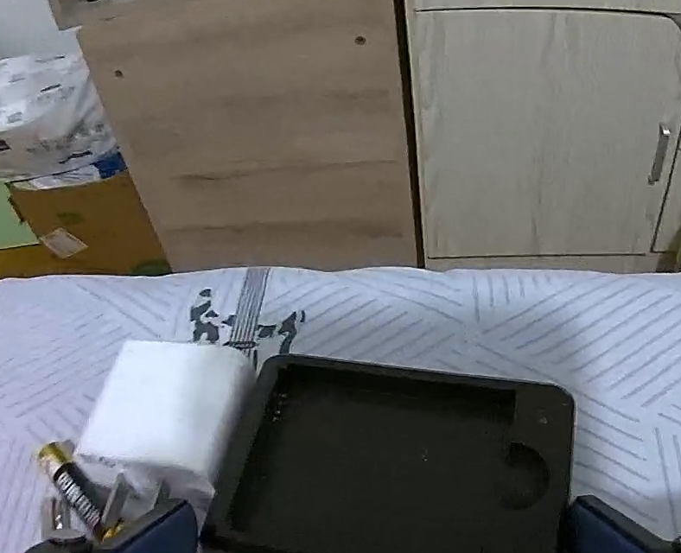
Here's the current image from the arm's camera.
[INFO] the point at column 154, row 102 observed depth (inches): 35.8
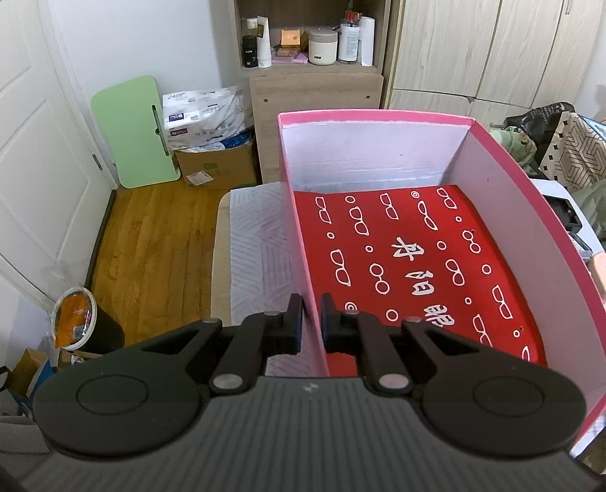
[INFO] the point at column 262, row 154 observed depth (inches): 41.2
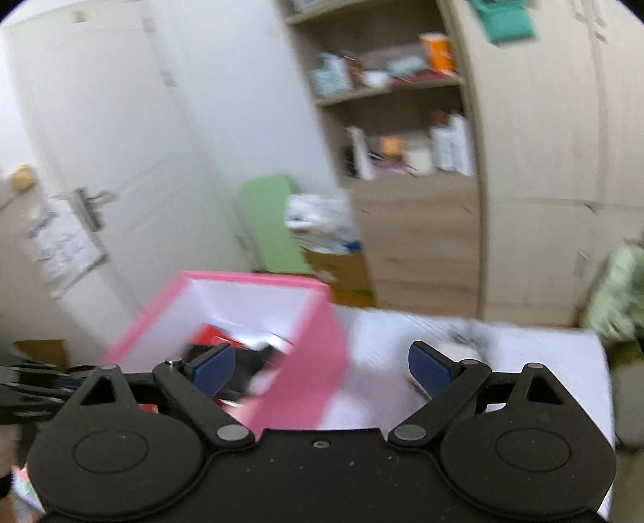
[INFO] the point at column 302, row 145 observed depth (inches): 52.0
